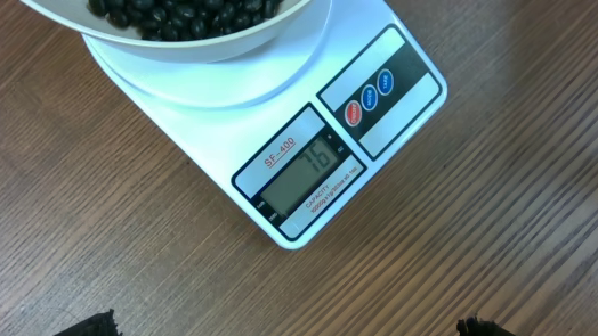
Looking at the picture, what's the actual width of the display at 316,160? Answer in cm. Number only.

2.0

